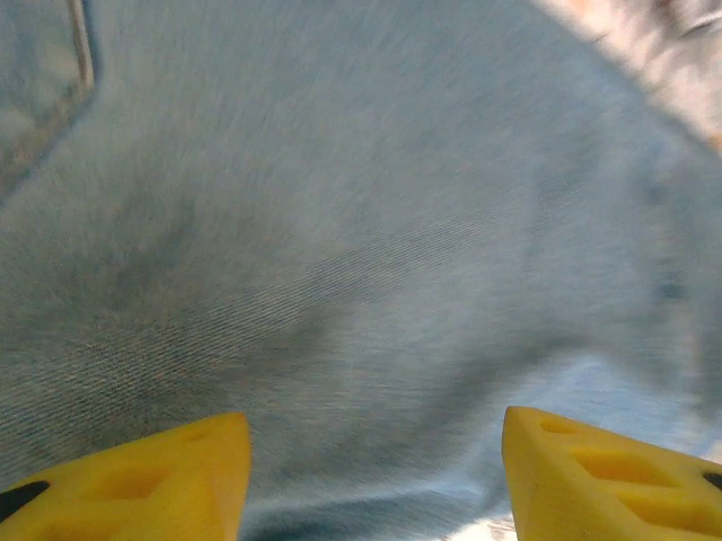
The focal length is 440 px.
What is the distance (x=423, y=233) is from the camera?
7.64 inches

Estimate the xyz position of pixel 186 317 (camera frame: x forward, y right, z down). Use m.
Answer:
(0.144, -0.059, 0.015)

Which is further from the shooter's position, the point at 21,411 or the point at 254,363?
the point at 254,363

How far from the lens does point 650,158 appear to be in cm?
29.3

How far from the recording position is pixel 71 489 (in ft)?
0.207

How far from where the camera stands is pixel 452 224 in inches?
7.98

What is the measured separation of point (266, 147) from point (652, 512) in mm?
148

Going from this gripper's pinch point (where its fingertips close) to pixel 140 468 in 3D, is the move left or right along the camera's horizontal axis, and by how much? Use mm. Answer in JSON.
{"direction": "left", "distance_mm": 38}

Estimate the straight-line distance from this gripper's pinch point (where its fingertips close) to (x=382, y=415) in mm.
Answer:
91

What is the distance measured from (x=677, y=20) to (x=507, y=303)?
25.1cm

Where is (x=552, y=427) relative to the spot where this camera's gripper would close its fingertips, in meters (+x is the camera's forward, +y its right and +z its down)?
(-0.013, 0.033, -0.006)

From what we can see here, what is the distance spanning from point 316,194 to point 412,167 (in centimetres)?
4.9

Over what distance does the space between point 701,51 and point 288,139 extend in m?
0.354

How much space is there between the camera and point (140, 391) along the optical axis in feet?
0.448

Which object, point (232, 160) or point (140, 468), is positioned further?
point (232, 160)

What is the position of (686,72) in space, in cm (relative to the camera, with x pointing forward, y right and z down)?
(32.2, 23.8, -14.7)

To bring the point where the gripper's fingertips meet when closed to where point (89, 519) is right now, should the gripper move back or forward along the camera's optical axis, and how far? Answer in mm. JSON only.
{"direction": "back", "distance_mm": 35}

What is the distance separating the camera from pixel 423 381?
19.2 cm

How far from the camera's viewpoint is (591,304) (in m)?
0.254

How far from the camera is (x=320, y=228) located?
16.9 centimetres

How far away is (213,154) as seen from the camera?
15.0 centimetres

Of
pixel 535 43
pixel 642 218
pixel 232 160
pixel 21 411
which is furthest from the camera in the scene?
pixel 642 218

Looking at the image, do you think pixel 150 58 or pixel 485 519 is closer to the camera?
pixel 150 58

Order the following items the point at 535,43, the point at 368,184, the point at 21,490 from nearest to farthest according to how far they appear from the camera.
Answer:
the point at 21,490, the point at 368,184, the point at 535,43

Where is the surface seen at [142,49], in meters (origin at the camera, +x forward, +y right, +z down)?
(0.140, -0.071, -0.072)

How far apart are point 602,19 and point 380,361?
0.256 m

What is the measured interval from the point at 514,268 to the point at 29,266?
198 millimetres
